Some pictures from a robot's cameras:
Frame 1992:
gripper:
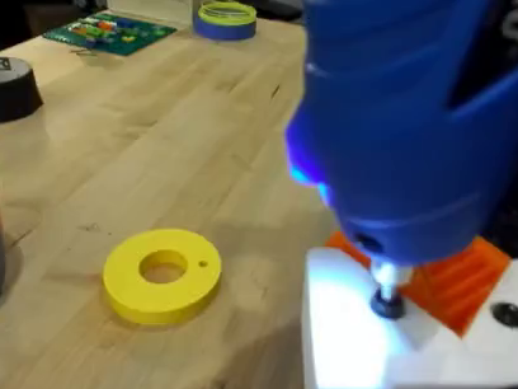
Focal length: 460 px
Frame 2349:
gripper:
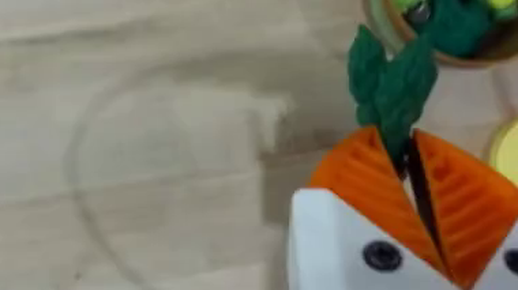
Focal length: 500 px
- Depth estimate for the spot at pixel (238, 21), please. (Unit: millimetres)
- The spot at pixel (238, 21) appears at a camera distance of 450 mm.
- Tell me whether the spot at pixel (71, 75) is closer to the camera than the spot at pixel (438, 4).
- no
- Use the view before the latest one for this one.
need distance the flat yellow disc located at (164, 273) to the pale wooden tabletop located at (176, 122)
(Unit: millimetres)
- In the real scene, the flat yellow disc located at (164, 273) and the pale wooden tabletop located at (176, 122) are separated by 261 mm, point to point.
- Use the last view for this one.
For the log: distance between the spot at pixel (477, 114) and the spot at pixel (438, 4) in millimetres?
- The Euclidean distance from the spot at pixel (477, 114) to the spot at pixel (438, 4) measures 120 mm.
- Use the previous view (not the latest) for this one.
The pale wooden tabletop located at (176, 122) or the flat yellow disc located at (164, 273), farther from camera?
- Between the pale wooden tabletop located at (176, 122) and the flat yellow disc located at (164, 273), the greater distance from the camera belongs to the pale wooden tabletop.
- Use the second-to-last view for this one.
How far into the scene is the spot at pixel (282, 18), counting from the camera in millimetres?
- The distance from the camera to the spot at pixel (282, 18) is 1367 mm.
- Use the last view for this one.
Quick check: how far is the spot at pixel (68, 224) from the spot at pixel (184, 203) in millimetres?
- Between the spot at pixel (68, 224) and the spot at pixel (184, 203), the distance is 104 mm.
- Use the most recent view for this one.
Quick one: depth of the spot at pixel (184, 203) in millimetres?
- The spot at pixel (184, 203) has a depth from the camera of 445 mm.
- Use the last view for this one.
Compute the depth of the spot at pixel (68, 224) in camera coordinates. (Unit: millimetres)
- Looking through the camera, the spot at pixel (68, 224) is about 444 mm away.
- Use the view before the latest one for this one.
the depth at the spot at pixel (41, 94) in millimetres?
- The distance from the camera to the spot at pixel (41, 94) is 624 mm.
